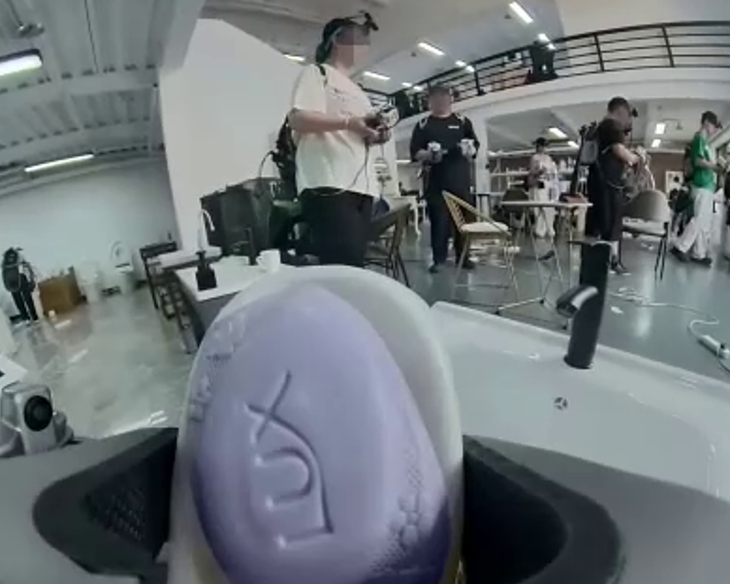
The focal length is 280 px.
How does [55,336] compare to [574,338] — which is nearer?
[574,338]

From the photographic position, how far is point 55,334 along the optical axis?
8.269ft

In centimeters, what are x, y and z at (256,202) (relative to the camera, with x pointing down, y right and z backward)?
(-84.9, -99.2, -247.5)

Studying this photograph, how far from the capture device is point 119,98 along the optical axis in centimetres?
247.0

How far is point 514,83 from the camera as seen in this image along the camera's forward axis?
4.722 m

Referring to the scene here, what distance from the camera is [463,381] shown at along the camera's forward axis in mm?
397

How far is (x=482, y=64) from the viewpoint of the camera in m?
5.112

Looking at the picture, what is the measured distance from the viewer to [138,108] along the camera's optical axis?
9.487ft

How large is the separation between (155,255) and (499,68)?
7.129 m

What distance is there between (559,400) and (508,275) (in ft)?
7.658

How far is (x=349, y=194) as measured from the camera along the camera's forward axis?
123.7cm

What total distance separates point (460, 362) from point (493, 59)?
23.302ft

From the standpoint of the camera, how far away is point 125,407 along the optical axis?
1378 mm

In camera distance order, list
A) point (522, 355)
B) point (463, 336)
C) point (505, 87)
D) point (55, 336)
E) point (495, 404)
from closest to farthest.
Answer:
point (495, 404)
point (522, 355)
point (463, 336)
point (55, 336)
point (505, 87)

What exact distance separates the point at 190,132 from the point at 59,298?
4.314 m

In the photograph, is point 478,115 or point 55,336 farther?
point 478,115

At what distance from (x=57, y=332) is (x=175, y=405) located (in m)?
3.305

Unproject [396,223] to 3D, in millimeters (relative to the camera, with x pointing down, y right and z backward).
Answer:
(-414, 192, -1721)

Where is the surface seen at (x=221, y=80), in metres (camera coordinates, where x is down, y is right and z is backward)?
(-2.591, -1.626, -2.698)

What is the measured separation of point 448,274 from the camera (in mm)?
2658

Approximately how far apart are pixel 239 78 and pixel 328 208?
3199mm

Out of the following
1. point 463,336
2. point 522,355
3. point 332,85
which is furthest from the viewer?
point 332,85

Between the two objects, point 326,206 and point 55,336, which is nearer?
point 326,206
